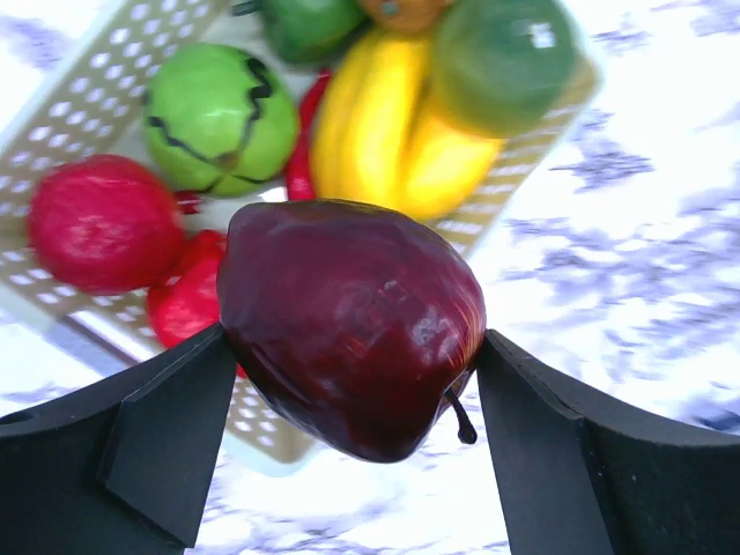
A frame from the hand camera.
the point at (121, 274) camera distance (centimetres):
23.1
the dark red fruit seen at (347, 278)/the point at (634, 412) closer to camera:
point at (634, 412)
the point at (231, 82) camera distance (centimetres):
21.4
closer one (the point at (516, 313), the point at (128, 431)):
point at (128, 431)
camera-to-point at (367, 74) distance (centimetres):
23.9
